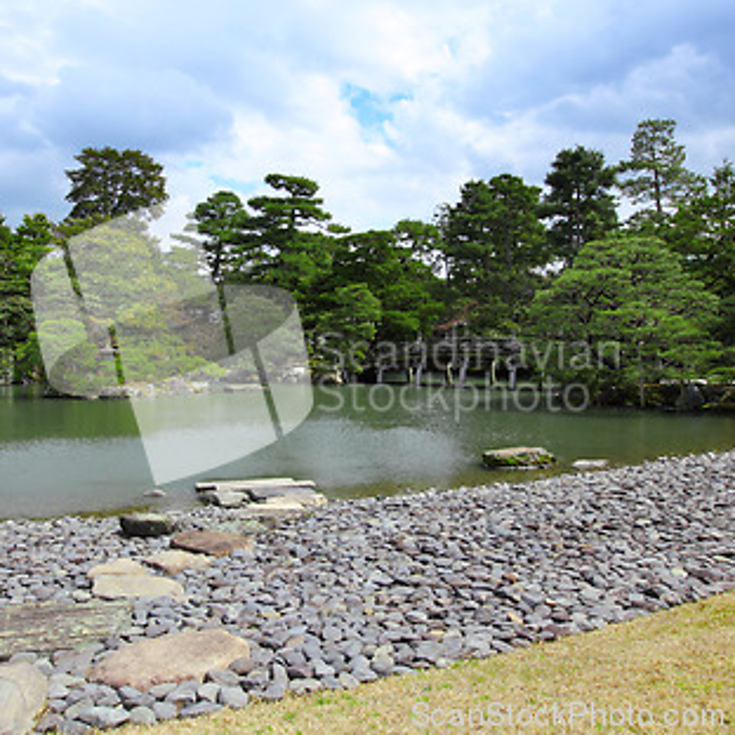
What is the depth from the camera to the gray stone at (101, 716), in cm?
243.8
